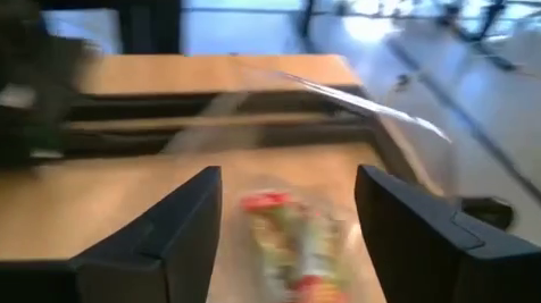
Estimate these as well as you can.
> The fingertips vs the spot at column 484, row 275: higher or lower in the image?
higher
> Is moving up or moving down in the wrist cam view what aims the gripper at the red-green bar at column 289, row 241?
down
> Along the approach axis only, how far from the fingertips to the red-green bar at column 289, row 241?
0.133 meters
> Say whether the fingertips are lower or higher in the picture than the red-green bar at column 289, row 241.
higher
